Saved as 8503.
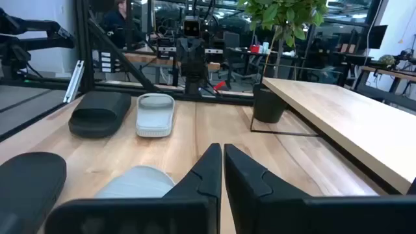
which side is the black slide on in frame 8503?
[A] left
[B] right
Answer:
A
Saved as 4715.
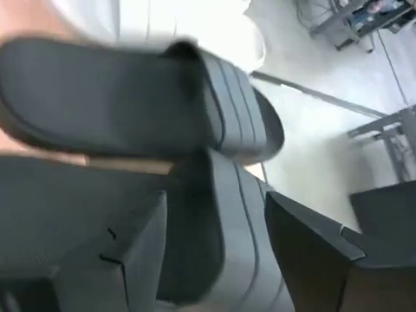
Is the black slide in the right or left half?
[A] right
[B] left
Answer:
B
